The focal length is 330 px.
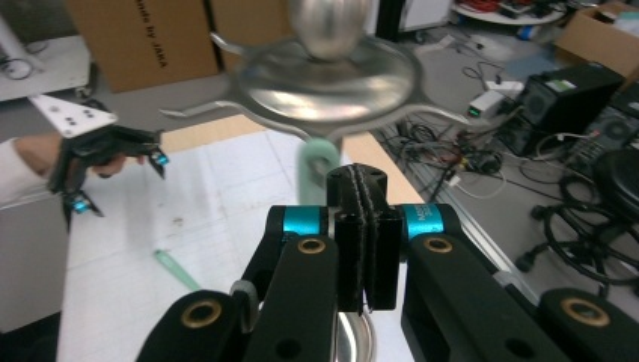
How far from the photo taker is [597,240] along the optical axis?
43.08 inches

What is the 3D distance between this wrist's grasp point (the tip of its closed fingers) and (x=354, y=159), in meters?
0.554

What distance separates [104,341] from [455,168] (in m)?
1.422

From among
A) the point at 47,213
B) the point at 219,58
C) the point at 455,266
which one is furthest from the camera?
the point at 219,58

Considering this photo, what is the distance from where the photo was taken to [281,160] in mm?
649

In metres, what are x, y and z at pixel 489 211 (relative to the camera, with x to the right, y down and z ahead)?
(0.702, 0.132, 1.352)

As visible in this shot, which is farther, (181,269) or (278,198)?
(278,198)

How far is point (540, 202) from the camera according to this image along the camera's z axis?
54.35 inches

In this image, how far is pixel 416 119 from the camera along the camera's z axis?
1731mm

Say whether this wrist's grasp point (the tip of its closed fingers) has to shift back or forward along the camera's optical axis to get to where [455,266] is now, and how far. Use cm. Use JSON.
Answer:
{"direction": "back", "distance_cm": 4.8}

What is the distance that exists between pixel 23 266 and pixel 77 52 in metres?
1.467

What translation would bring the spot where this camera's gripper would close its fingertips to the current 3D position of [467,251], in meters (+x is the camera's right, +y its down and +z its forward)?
(0.023, 0.009, -0.043)

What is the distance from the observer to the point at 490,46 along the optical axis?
2.244 m

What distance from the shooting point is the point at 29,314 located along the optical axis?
105.8 cm

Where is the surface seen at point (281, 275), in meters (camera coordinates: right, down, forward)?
(-0.007, 0.018, 0.062)

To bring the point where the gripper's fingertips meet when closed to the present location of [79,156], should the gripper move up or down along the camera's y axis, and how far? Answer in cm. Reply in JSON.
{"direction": "up", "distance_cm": 4.0}

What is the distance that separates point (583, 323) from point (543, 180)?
5.613ft

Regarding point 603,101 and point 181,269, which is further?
point 603,101

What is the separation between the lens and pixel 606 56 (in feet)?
6.225

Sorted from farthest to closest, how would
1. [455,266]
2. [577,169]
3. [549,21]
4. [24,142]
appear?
[549,21], [577,169], [24,142], [455,266]

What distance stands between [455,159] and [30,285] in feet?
5.690

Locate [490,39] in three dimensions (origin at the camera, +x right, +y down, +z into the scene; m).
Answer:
(1.207, -0.988, 2.297)

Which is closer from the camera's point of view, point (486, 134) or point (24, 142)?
point (24, 142)

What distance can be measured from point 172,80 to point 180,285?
1752 mm

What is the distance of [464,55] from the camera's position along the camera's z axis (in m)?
2.189

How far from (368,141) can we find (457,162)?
963 millimetres

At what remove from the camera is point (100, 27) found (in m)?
1.599
